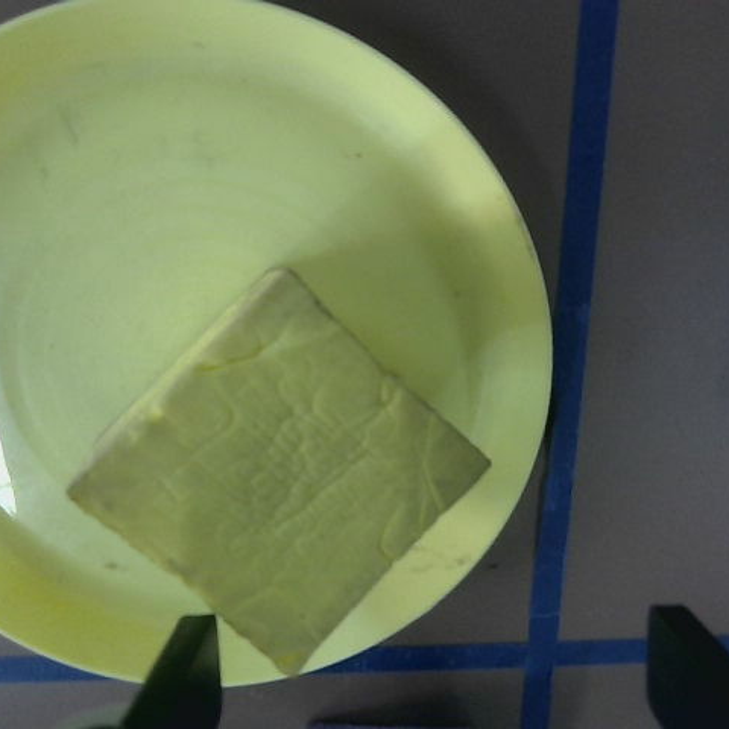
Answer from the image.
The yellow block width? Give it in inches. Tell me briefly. 2.6 inches
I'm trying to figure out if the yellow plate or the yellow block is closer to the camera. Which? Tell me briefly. The yellow block is closer to the camera.
